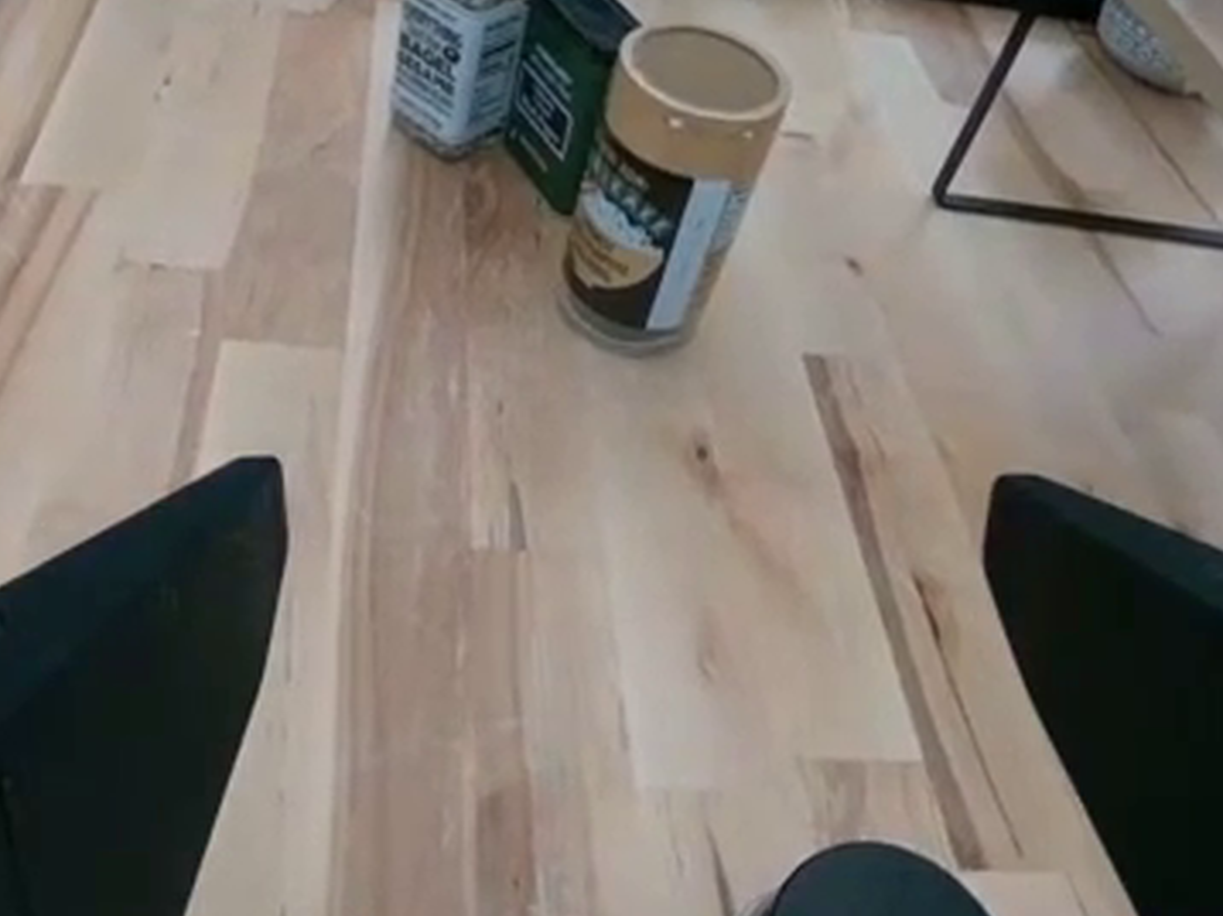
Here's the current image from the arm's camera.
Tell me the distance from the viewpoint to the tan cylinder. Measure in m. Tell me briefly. From the viewpoint of this photo, the tan cylinder is 0.368 meters away.
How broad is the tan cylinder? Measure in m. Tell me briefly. The width of the tan cylinder is 0.055 meters.
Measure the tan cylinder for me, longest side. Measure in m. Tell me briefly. The real-world length of the tan cylinder comes to approximately 0.118 meters.
